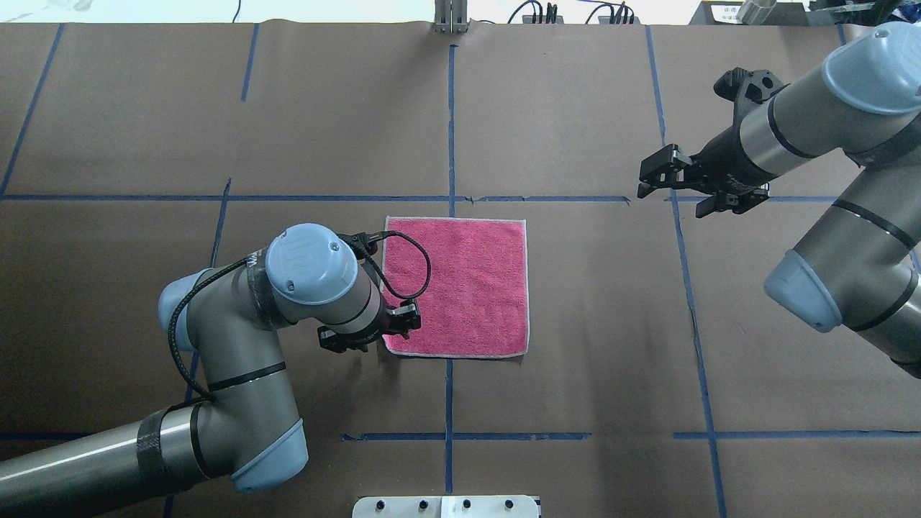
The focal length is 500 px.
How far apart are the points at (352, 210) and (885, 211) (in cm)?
72.3
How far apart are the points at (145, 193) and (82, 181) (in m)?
0.118
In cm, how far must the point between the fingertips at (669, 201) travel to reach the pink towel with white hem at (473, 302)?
33.5
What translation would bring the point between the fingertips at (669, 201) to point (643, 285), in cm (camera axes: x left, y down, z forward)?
-1.5, 12.4, 14.2
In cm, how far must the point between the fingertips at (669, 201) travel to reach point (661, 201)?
20.5
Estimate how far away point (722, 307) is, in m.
0.828
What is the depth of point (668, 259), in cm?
85.9
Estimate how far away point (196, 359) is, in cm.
79.2
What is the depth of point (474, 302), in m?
0.829
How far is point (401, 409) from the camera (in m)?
0.767
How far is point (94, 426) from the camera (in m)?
0.758
